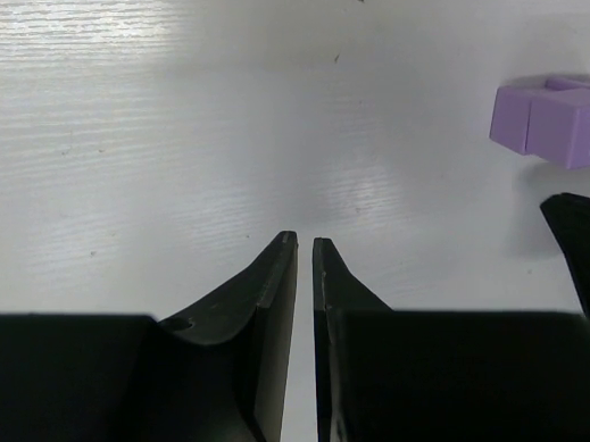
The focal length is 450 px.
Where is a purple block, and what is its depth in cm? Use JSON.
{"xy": [508, 132], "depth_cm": 24.0}
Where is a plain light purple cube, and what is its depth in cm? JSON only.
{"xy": [576, 127], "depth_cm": 19.5}
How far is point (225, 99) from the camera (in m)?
0.212
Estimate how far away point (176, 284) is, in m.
0.246
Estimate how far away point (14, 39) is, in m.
0.181
